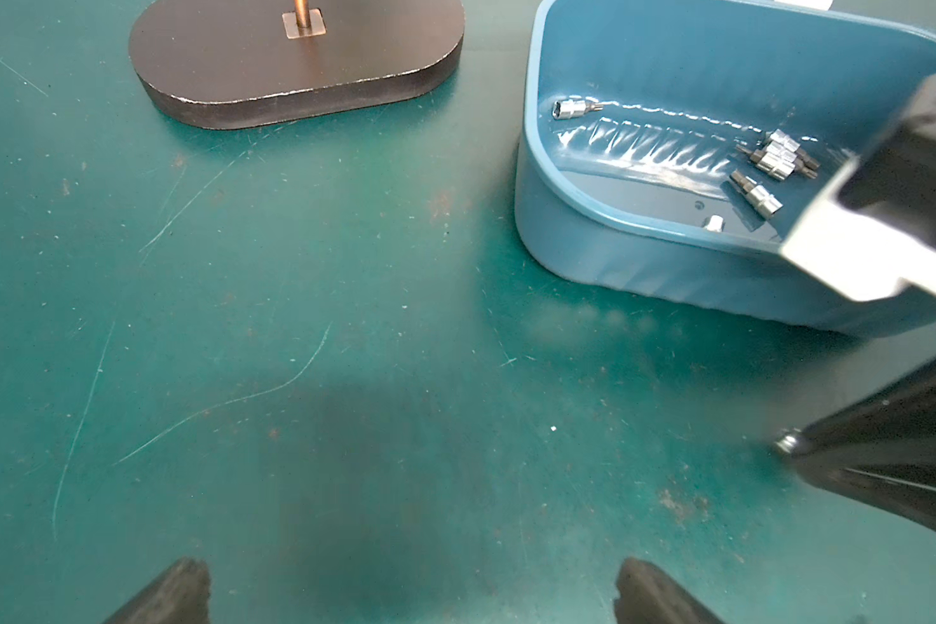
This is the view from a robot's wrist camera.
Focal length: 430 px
Distance from the end of the fingers to the shallow blue plastic box at (637, 258), please. Tell me briefly. Around 16.3 centimetres, I'd say.
